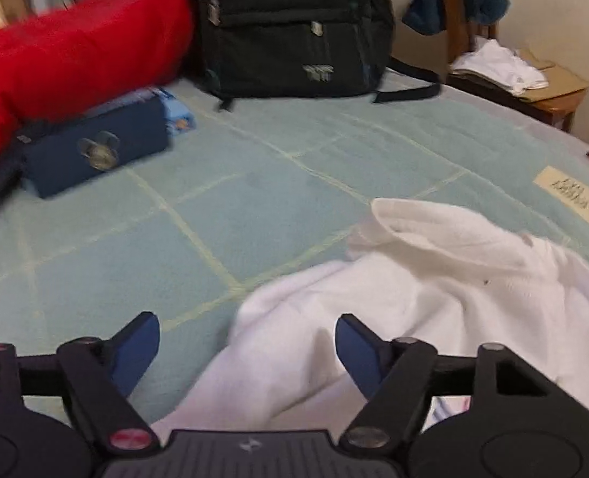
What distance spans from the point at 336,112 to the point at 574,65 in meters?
1.243

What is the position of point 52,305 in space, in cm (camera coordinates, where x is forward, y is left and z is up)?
(29.7, 20.5, -5.9)

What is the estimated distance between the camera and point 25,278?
0.322 m

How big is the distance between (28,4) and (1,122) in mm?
1422

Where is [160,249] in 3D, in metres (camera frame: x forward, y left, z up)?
(0.348, 0.120, -0.010)

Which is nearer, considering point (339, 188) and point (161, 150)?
point (339, 188)

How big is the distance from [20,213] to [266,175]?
1.020 feet

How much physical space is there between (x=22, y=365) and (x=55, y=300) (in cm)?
26.3

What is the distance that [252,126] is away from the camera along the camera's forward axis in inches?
21.47

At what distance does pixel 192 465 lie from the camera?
54 millimetres

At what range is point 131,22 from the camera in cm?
56.2

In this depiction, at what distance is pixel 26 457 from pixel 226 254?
0.958ft

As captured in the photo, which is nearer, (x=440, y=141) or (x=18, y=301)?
(x=18, y=301)

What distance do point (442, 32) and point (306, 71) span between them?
2.702 feet

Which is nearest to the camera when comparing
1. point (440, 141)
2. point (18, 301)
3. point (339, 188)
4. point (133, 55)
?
point (18, 301)

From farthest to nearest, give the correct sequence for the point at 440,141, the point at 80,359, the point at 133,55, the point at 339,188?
the point at 133,55 → the point at 440,141 → the point at 339,188 → the point at 80,359

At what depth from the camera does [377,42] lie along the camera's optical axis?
0.624m

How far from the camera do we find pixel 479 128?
0.538 m

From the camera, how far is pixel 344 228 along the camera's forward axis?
36.3 cm

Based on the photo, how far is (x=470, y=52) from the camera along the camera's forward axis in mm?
1137

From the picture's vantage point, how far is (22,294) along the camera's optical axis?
0.307m

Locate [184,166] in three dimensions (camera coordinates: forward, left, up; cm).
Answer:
(46.7, 13.2, 8.7)

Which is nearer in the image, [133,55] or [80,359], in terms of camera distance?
[80,359]
